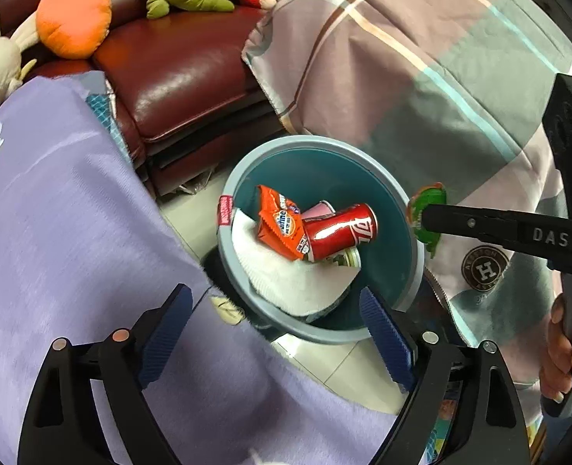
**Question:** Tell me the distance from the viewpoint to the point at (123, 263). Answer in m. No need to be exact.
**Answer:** 0.11 meters.

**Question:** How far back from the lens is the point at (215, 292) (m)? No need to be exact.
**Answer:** Estimated at 0.19 meters.

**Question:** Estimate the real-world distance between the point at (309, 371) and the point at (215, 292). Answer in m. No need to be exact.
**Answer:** Straight line: 0.50 meters.

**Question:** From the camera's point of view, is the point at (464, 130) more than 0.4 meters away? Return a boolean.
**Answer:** false

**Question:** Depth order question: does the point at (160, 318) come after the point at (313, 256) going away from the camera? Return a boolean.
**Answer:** false

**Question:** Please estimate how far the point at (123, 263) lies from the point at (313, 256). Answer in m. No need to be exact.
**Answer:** Straight line: 0.21 meters.

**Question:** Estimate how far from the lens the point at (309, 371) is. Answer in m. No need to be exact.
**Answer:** I'd estimate 0.56 meters.

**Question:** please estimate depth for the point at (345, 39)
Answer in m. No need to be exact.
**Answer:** It's roughly 0.23 meters from the lens.

